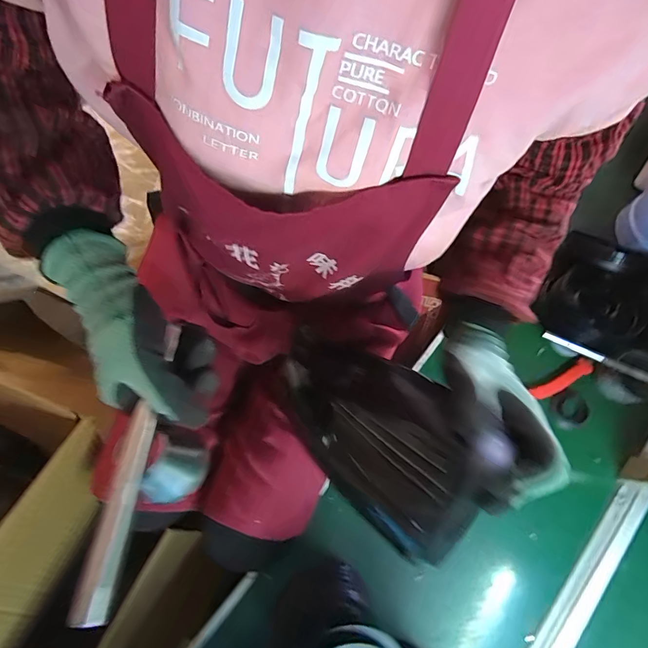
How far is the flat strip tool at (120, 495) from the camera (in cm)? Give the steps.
Edges: (168, 324), (86, 629)
True span across the view ~ 22.3 cm
Apparent span = sqrt((168 - 86)**2 + (629 - 324)**2) = 316 px
Focal length ~ 380 px
Depth = focal length * true span / apparent span = 380 * 22.3 / 316 = 26.8 cm
